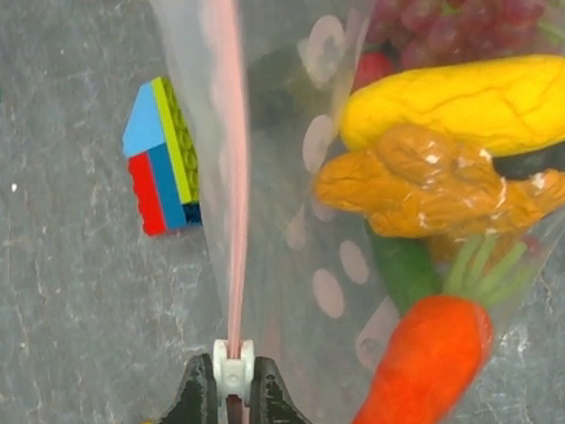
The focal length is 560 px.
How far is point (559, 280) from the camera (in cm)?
34.5
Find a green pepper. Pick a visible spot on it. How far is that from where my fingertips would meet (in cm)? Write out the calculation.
Where the fingertips would meet: at (237, 367), depth ≈ 14.9 cm
Green pepper: at (408, 276), depth ≈ 29.7 cm
Forward = object depth - fingertip depth = 29.7 - 14.9 = 14.8 cm
Right of the fingertips ≈ 8.9 cm
Down from the fingertips ≈ -3.0 cm
Straight-line distance = sqrt(forward^2 + right^2 + down^2) = sqrt(14.8^2 + 8.9^2 + (-3.0)^2) = 17.5 cm
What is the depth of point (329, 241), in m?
0.294
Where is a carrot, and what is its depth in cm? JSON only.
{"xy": [439, 344], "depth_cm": 24.7}
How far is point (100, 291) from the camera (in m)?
0.512
